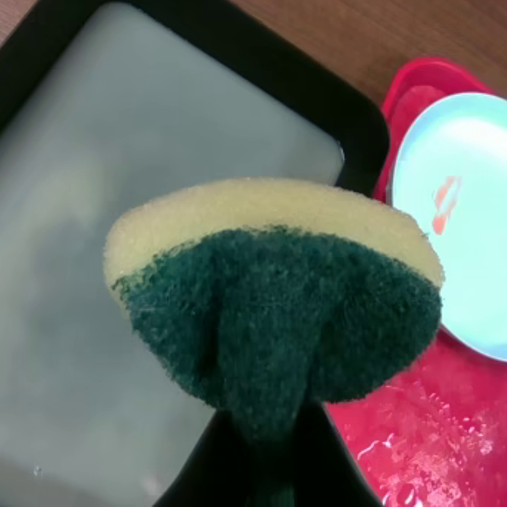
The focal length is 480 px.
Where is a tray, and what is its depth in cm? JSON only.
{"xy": [482, 432], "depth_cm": 30.0}
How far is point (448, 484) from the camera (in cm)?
28.4
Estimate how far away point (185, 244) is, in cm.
7.1
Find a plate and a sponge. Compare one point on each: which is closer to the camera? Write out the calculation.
Plate: pixel (488, 186), depth ≈ 34.0 cm
Sponge: pixel (275, 277), depth ≈ 7.2 cm
Depths: 7.2 < 34.0
Closer: sponge
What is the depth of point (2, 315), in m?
0.217
